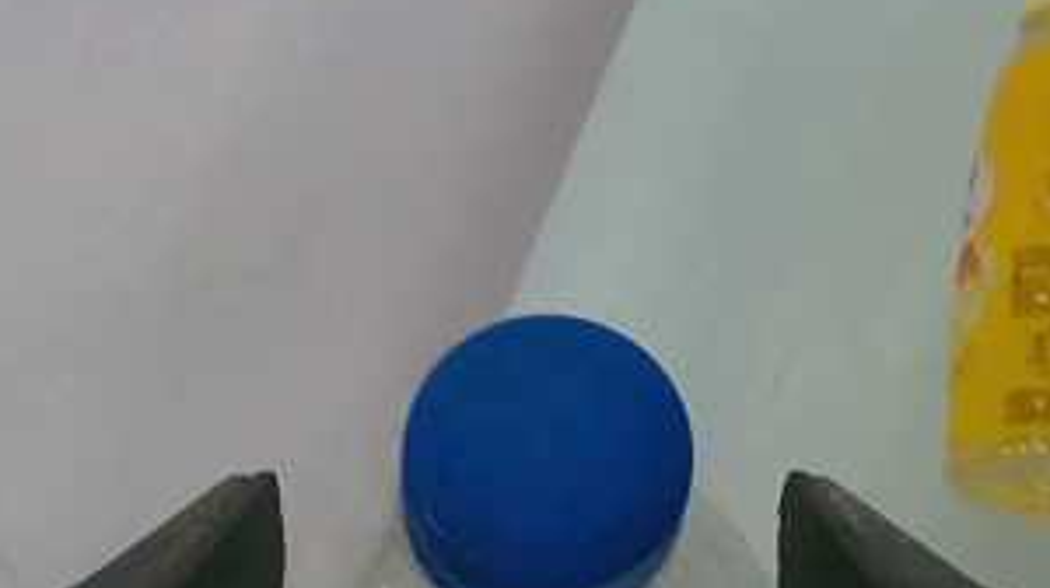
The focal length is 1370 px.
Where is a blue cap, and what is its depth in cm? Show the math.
Position in the image: (547, 435)
Edges: (404, 474), (691, 474)
Span in pixels = 691 - 404 = 287 px
Real span: about 2.9 cm
Distance = focal length * real span / span in pixels = 1370 * 2.9 / 287 = 13.8 cm
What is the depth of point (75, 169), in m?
0.74
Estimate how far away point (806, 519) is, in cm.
13.3
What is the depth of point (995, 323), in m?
0.45
